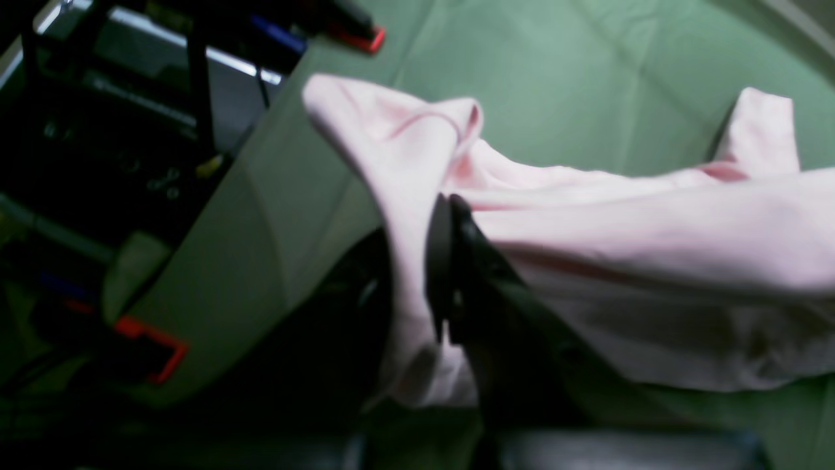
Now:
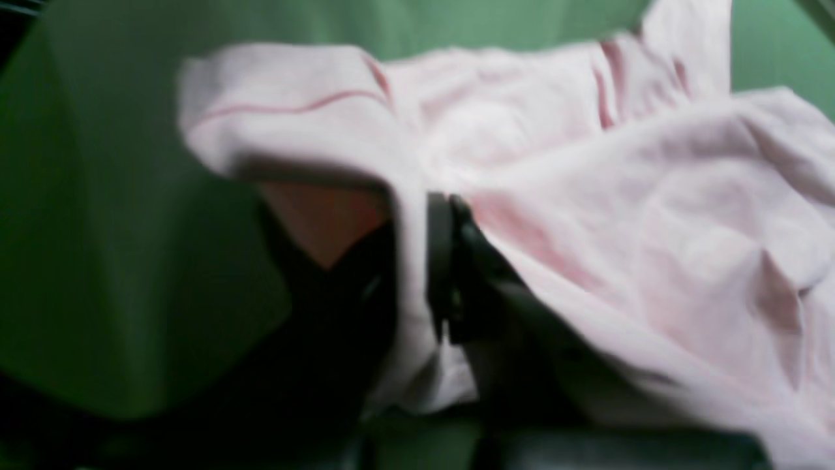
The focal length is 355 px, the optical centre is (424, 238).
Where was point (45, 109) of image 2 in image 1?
[264, 236]
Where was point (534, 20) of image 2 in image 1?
[610, 155]
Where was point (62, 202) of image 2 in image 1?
[271, 301]
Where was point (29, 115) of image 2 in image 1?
[253, 239]
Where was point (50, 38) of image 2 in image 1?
[268, 186]
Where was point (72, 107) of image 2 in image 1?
[280, 234]
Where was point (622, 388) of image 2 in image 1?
on the gripper
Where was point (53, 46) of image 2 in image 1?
[269, 191]
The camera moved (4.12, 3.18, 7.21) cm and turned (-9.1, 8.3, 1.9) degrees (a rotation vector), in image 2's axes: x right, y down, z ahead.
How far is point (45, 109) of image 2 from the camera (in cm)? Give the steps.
Match in image 1: (264, 236)
Lens distortion: too large to triangulate
Depth: about 20.0 cm
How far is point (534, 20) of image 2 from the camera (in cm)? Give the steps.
Match in image 1: (610, 155)
Lens distortion: small
With the camera's turn undone = (610, 155) rotated by (9.1, -8.3, -1.9) degrees = (552, 95)
Parallax in y = 95 - 20 = 75 px
Pixels from centre = 95 - 238 = -143 px
Depth = (focal length * move down - pixels from centre * move ahead) / parallax = (355 * 3.18 - (-143) * 7.21) / 75 = (1128.9 - (-1031.03)) / 75 = 2159.93 / 75 = 28.8 cm
